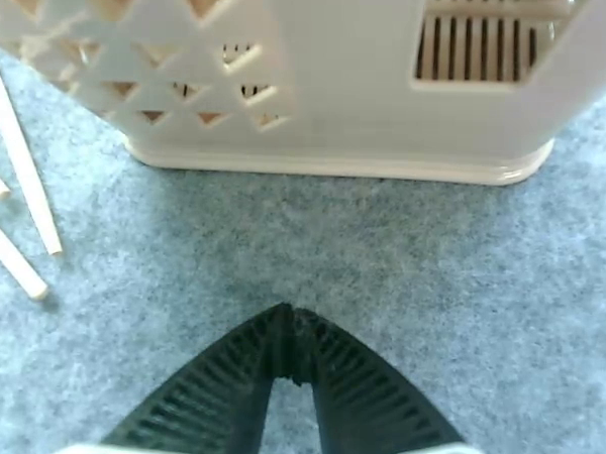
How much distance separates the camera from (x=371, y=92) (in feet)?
0.32

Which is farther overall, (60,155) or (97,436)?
(60,155)

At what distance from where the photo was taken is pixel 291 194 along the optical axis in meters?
0.15

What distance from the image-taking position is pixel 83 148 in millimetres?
165

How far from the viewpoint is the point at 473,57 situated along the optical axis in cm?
14.4

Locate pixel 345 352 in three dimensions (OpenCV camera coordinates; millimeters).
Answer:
(10, 30, 107)

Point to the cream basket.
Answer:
[331,80]

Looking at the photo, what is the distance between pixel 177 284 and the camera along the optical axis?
150mm

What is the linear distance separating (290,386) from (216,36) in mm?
99

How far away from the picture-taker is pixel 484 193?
0.469 feet

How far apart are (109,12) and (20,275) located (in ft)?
0.36

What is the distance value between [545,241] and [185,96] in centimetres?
11.2

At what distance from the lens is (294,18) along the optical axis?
0.08 meters

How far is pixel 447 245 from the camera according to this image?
0.463 ft

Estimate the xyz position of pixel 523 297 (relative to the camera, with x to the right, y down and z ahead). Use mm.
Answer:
(67, 21, 135)

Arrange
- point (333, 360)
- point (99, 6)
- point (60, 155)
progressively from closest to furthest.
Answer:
1. point (99, 6)
2. point (333, 360)
3. point (60, 155)

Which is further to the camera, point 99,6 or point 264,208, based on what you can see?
point 264,208

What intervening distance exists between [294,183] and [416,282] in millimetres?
51
